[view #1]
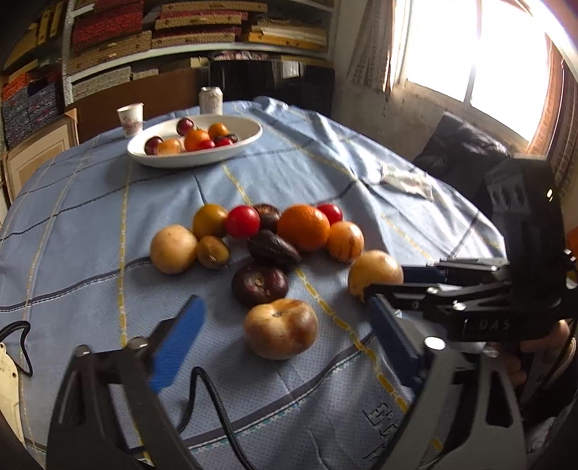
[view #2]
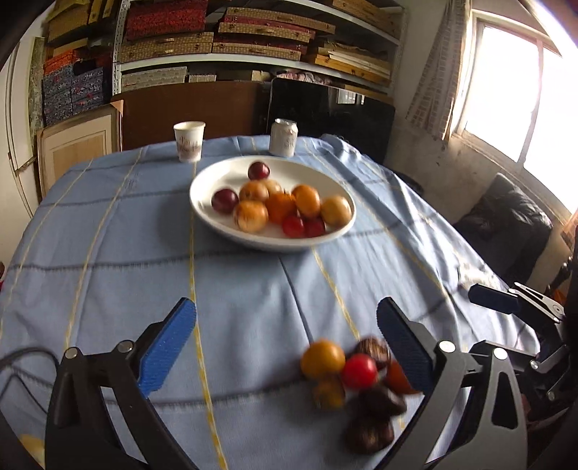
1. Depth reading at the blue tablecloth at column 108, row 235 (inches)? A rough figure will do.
About 10 inches.
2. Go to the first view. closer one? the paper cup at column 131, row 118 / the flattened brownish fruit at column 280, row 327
The flattened brownish fruit.
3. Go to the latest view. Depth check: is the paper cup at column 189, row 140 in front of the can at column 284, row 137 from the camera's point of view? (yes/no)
Yes.
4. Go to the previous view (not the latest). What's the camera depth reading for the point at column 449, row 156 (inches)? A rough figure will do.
About 37 inches.
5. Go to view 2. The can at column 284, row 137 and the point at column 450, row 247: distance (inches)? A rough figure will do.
About 17 inches.
